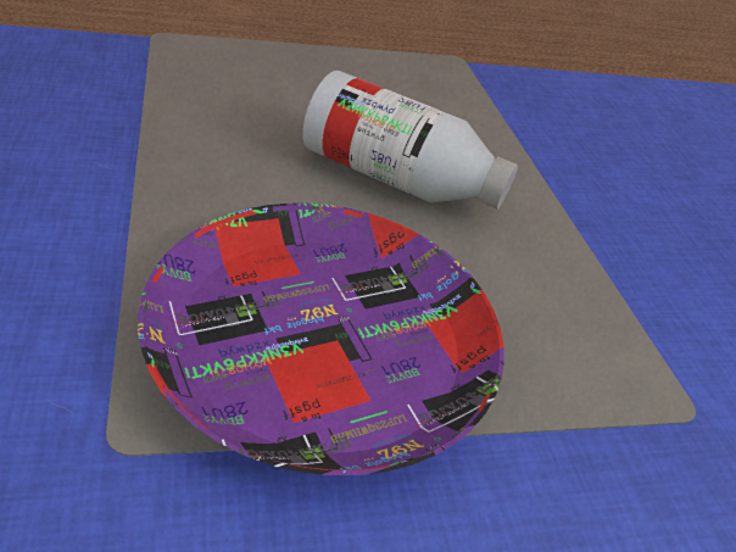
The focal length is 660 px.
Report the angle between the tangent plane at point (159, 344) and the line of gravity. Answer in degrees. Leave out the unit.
50
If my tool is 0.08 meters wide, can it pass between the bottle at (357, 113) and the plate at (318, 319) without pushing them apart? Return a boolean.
false
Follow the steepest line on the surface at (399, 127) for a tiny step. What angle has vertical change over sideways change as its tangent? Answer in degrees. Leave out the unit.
42
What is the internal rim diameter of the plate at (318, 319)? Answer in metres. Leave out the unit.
0.17
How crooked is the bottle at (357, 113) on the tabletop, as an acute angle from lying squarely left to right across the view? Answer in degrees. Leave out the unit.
27
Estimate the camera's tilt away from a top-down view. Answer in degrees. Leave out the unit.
49
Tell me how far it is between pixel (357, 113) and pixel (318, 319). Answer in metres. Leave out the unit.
0.15
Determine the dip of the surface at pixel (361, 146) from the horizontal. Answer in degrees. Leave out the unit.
84
